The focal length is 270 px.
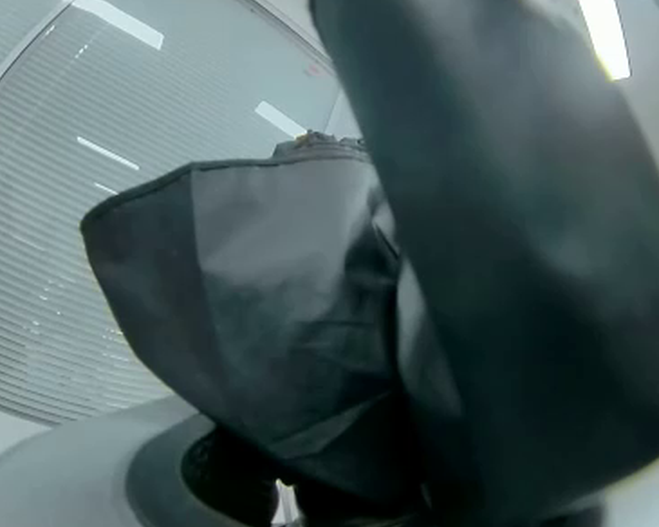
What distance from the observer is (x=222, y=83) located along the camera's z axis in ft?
2.86

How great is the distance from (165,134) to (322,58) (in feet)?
2.86

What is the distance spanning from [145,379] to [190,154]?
0.70 m

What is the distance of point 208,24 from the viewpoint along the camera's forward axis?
818 mm

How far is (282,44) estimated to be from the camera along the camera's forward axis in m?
1.02

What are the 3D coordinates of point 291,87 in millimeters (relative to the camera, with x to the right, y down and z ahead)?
(-184, -755, 1052)

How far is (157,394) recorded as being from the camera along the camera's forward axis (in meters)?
0.73

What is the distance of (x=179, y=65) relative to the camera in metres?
0.77

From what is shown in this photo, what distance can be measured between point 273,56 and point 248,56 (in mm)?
124

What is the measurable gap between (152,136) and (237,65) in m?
0.45

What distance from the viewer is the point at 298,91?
3.516 feet

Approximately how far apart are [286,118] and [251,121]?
0.522 feet

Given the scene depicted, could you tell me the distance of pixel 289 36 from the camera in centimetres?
104.4

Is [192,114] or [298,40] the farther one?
[298,40]

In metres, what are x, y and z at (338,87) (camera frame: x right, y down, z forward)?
(0.023, -0.887, 1.220)

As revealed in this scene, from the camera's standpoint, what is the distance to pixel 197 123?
82.6 centimetres

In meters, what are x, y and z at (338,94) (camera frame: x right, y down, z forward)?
(0.025, -0.840, 1.216)

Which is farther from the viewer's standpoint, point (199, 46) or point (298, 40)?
point (298, 40)

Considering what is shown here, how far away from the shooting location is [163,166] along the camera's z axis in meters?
0.77

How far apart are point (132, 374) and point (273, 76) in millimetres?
1175
